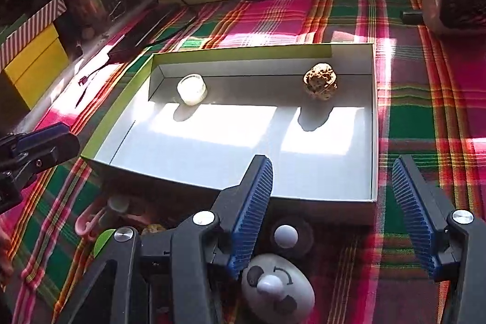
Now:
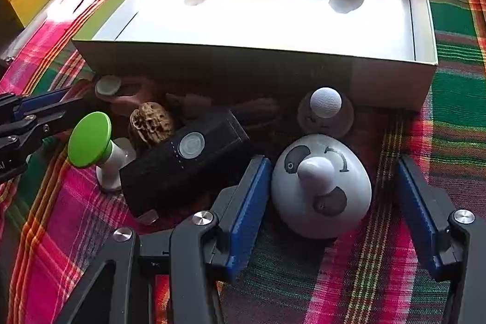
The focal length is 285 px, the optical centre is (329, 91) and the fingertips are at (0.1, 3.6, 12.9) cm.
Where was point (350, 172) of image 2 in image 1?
[296, 284]
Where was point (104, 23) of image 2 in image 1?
[106, 137]
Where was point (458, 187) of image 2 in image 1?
[405, 287]
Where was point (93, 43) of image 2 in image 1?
[98, 163]
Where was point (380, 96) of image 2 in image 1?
[338, 218]
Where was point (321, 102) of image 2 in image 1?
[281, 238]
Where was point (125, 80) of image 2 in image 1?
[131, 200]
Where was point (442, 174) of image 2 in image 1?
[390, 278]
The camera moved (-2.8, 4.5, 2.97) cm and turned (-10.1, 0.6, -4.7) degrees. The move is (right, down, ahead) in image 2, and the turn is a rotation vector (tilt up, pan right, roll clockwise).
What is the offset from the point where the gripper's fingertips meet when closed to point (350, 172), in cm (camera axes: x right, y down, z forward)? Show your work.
Same point in image 1: (296, 284)
Lens distortion: too large to triangulate
Depth by eye ≈ 10.3 cm
Right of the camera = (x - centre x) * depth / focal length = (350 - 329) * 10.3 / 285 = 0.8 cm
Down from the camera = (y - centre y) * depth / focal length = (172 - 91) * 10.3 / 285 = 2.9 cm
Offset = (right, down, depth) - fingertips = (0.8, 2.9, 10.3) - (0.1, 3.6, 12.9) = (0.7, -0.7, -2.6) cm
Between the fingers? maybe
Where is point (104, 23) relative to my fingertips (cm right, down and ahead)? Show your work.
Same point in image 1: (106, 137)
Lens distortion: too large to triangulate
Depth by eye ≈ 17.3 cm
Right of the camera ≈ -18.3 cm
Down from the camera ≈ -5.5 cm
Offset = (right, down, depth) - fingertips = (-18.3, -5.5, 17.3) - (0.1, 3.6, 12.9) = (-18.4, -9.1, 4.4) cm
Between the fingers? no
